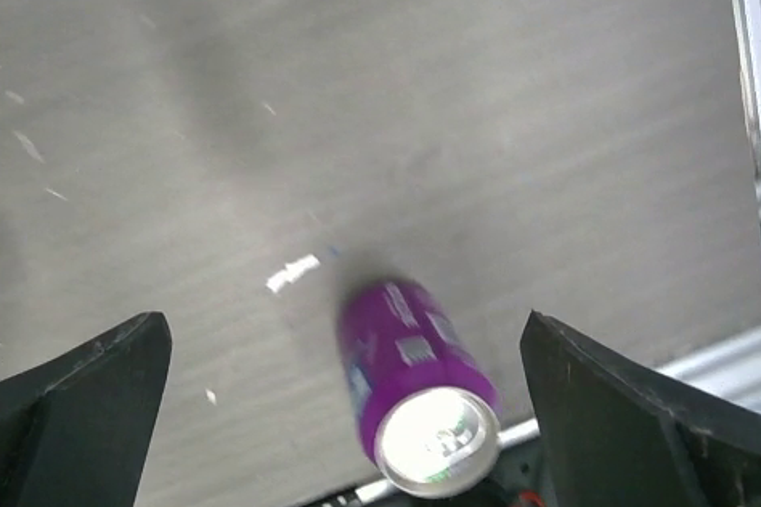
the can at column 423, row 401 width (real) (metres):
0.058
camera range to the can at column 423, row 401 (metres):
0.262
